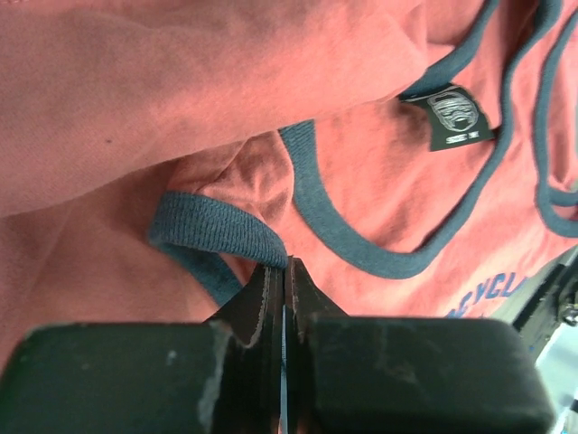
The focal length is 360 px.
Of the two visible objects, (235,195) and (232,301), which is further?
(235,195)

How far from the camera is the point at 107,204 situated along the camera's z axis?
0.118 m

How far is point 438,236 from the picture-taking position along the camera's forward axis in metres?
0.234

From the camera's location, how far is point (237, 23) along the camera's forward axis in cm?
8.6

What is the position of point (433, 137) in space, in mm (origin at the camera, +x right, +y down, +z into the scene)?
(72, -41, 177)

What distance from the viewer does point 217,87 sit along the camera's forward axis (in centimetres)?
8.0

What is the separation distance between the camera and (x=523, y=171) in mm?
277

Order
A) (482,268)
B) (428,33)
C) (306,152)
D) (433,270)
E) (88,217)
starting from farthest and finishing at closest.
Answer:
1. (482,268)
2. (433,270)
3. (428,33)
4. (306,152)
5. (88,217)

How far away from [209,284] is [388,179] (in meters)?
0.110

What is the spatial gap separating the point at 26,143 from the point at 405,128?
0.555 ft

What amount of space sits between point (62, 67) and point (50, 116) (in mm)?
14

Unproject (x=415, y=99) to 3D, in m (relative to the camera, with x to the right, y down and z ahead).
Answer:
(0.066, -0.062, 0.185)

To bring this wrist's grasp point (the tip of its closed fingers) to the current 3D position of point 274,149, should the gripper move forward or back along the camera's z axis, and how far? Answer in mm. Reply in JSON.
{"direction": "back", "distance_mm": 20}

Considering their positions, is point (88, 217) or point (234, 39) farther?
point (88, 217)

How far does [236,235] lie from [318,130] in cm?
7.2

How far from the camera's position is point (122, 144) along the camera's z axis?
7.5 cm

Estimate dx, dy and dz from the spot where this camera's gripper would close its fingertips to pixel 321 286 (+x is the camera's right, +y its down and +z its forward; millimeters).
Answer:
(19, 16, 33)

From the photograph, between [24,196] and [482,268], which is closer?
[24,196]

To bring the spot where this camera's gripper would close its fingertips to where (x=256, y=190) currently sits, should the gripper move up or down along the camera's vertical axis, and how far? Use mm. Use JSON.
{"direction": "up", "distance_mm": 29}

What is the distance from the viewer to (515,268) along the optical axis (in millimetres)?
314

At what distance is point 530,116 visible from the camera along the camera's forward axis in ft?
0.900

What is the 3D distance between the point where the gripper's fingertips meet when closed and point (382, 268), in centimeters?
7.7

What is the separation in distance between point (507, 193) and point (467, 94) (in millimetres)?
129

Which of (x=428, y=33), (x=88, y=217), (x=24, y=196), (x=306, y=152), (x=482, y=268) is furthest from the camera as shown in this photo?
(x=482, y=268)

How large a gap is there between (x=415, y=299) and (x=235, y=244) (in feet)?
0.521

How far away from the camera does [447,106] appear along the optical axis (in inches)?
7.07

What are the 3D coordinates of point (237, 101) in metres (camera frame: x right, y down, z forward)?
(-0.012, -0.028, 0.084)
